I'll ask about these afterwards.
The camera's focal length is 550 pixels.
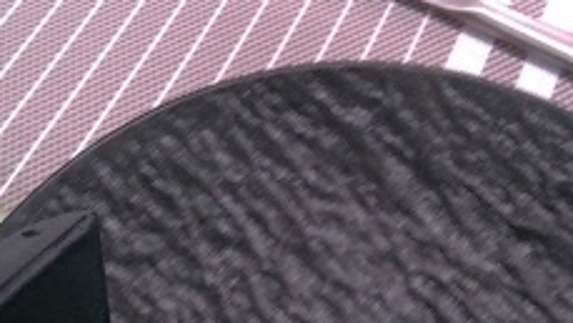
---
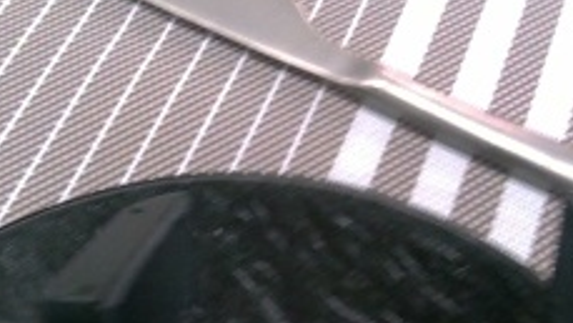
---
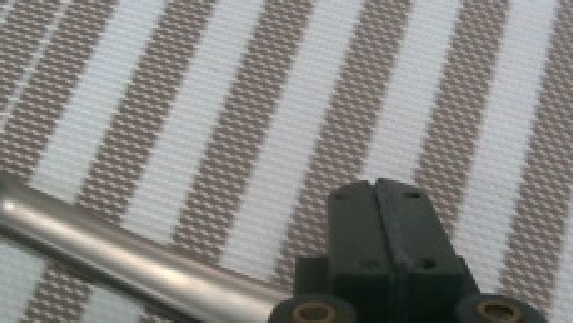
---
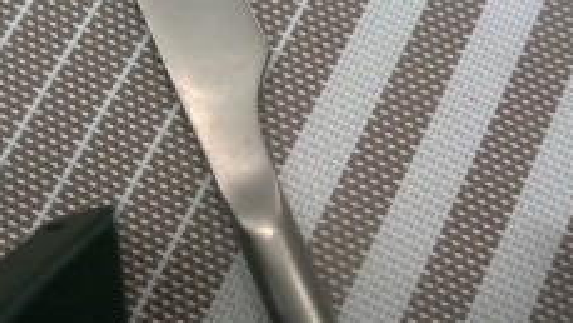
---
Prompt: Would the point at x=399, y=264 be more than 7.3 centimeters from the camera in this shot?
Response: Yep.

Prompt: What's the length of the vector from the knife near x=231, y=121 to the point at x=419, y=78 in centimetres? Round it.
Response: Approx. 4 centimeters.

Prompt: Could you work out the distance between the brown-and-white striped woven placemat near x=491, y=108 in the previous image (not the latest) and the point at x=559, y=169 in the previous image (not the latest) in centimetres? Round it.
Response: Approx. 2 centimeters.

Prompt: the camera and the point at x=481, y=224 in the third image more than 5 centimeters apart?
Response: Yep.

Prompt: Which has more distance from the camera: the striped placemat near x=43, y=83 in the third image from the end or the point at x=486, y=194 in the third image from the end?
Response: The striped placemat near x=43, y=83 in the third image from the end.

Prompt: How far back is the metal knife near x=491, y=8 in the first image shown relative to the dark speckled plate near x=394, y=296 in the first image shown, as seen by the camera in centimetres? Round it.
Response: Approx. 4 centimeters.

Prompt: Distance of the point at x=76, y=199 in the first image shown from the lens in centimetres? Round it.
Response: Approx. 14 centimeters.

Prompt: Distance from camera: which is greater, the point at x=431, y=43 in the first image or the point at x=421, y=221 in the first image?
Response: The point at x=431, y=43 in the first image.

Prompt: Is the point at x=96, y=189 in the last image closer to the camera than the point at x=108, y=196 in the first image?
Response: Yep.

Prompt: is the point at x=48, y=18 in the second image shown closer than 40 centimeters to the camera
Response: Yep.

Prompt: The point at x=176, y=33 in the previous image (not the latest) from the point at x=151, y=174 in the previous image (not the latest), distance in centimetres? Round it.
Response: Approx. 3 centimeters.

